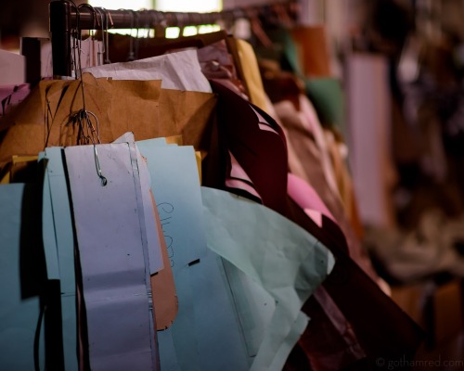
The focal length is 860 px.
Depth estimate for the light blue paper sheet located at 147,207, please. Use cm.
approx. 137.2 centimetres
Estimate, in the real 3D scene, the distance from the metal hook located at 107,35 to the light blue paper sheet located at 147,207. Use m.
approx. 0.331 metres
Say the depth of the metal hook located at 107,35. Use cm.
approx. 149.6 centimetres
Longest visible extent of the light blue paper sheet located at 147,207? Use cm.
approx. 22.3 centimetres
